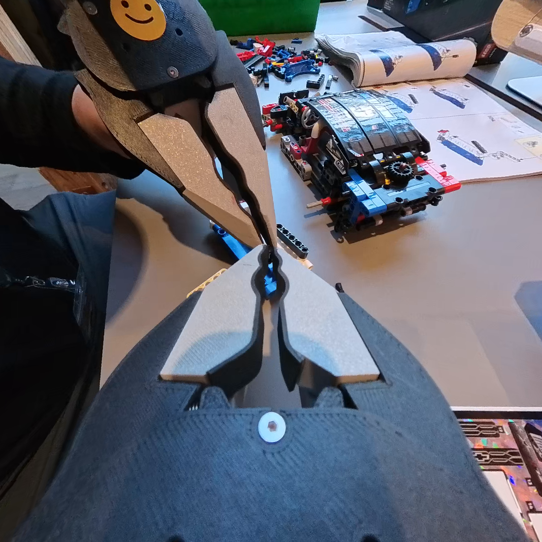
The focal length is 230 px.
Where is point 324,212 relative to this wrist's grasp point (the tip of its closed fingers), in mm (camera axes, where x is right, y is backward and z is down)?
(57, -84, -47)

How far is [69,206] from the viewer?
0.385 m

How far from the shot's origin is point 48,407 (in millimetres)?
214

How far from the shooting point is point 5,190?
1.248 metres

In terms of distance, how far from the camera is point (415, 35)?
52.5cm

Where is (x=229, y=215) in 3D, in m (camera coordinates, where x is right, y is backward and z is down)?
(-0.026, -0.142, -0.035)

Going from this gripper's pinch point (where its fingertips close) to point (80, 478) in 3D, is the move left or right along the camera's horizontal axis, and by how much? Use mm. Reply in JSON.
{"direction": "left", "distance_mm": 38}

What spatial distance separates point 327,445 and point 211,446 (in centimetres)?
2.4

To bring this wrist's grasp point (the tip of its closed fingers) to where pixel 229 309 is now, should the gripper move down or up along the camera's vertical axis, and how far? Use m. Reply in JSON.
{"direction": "down", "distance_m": 0.029}

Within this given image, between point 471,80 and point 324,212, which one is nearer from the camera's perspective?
point 324,212

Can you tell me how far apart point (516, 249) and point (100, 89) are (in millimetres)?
337

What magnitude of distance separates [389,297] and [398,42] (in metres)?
0.614

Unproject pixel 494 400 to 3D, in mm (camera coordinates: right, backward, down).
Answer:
(145, -148, 84)

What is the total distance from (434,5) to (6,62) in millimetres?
746

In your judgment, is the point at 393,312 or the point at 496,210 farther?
the point at 496,210

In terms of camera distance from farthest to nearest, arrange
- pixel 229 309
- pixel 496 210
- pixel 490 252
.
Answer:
pixel 496 210 > pixel 490 252 > pixel 229 309

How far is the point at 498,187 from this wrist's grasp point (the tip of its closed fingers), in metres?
0.286

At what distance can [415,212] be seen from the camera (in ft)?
0.709

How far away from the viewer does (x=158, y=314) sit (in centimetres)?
18.0

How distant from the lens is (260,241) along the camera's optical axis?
153 mm

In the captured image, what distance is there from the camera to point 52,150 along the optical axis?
201mm

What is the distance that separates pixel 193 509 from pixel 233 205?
0.433 feet

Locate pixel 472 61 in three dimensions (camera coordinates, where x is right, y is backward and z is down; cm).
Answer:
(32.7, -36.9, -34.0)

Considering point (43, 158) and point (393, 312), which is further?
point (43, 158)

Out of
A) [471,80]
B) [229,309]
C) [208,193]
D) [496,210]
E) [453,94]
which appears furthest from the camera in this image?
[471,80]

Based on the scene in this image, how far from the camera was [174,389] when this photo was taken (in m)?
0.061

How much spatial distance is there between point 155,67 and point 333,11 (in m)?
0.825
